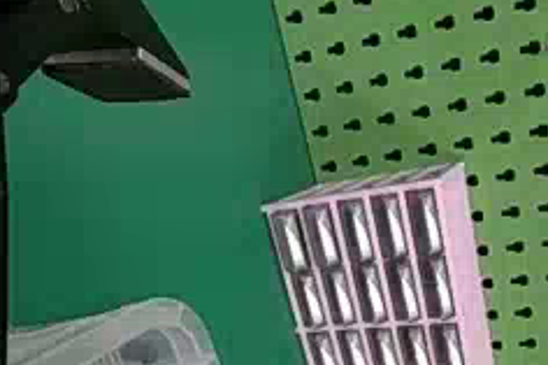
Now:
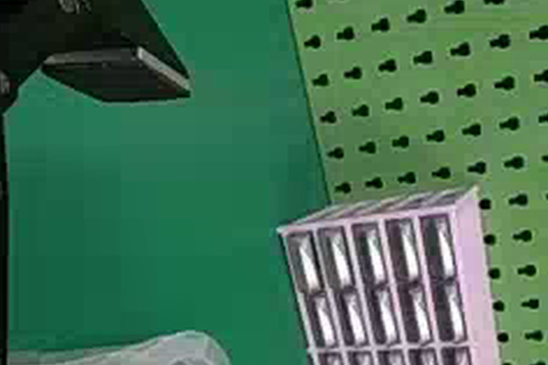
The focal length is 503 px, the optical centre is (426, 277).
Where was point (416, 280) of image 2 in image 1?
[403, 256]
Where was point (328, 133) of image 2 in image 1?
[312, 111]
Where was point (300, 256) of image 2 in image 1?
[286, 235]
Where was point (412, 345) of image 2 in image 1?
[400, 322]
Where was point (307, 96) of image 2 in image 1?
[290, 73]
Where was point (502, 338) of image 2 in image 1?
[491, 315]
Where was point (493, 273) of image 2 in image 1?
[481, 250]
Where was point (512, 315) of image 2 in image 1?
[501, 292]
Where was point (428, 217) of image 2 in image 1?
[413, 191]
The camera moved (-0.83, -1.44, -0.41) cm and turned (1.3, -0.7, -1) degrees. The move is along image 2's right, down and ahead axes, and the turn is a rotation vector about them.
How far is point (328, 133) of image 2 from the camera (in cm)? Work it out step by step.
Match in image 1: (312, 111)
Lens distortion: small
Without the rotation = (312, 111) rotated by (-1.3, 0.7, 1) degrees = (322, 122)
Parallax in y = 122 - 133 = -11 px
Pixels from centre = 122 - 277 = -155 px
Depth = (focal length * move down - pixels from centre * move ahead) / parallax = (503 * (-1.44) - (-155) * (-0.41)) / (-11) = (-724.32 - 63.55) / (-11) = -787.87 / (-11) = 71.6 cm
